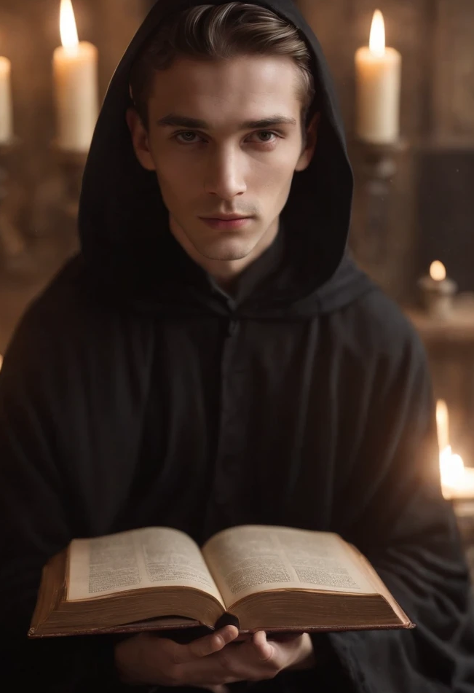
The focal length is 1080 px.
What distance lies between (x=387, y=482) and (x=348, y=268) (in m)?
0.46

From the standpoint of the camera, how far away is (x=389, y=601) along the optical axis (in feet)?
5.57

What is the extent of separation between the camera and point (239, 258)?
205 centimetres

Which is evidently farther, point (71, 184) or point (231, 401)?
point (71, 184)

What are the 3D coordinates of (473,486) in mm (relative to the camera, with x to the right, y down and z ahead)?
(656, 388, 2988)

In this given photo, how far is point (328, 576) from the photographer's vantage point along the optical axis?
5.79 feet

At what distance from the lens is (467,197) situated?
3.63m

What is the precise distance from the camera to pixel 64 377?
2.18 m

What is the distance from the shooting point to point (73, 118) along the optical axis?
2.96 m

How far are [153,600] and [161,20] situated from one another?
1.03 meters

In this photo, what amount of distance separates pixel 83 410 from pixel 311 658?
665 millimetres

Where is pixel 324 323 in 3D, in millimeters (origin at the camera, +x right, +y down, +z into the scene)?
(185, -49, 2286)

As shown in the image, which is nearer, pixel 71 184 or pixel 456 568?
pixel 456 568

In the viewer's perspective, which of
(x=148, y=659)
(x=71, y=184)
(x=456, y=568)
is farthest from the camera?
(x=71, y=184)

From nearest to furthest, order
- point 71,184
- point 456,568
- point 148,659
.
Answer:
1. point 148,659
2. point 456,568
3. point 71,184

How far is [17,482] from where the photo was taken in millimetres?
2122

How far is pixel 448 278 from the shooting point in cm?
372

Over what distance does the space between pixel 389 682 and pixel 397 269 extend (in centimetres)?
190

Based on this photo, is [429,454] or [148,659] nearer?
[148,659]

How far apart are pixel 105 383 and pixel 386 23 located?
1832mm

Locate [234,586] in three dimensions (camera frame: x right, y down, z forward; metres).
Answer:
(0.00, 0.39, 1.73)

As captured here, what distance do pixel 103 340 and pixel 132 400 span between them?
14cm

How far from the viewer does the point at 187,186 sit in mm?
2007
